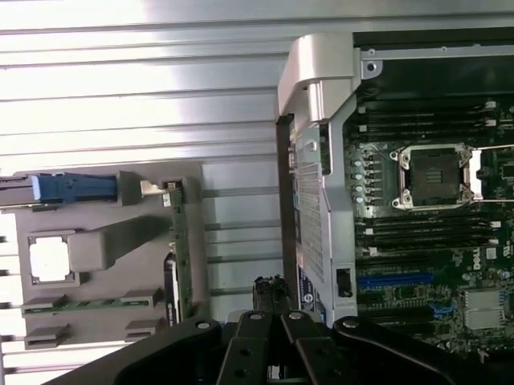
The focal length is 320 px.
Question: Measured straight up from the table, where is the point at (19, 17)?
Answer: 0 millimetres

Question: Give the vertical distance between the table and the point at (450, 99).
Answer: 16 millimetres

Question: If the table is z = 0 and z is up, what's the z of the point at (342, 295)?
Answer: 166 millimetres

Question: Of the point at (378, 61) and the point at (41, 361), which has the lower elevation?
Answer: The point at (41, 361)

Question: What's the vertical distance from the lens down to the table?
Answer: 378 millimetres

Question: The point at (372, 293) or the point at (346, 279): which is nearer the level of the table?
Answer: The point at (372, 293)

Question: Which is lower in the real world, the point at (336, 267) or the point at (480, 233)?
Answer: The point at (480, 233)

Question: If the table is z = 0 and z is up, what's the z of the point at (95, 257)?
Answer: 147 millimetres

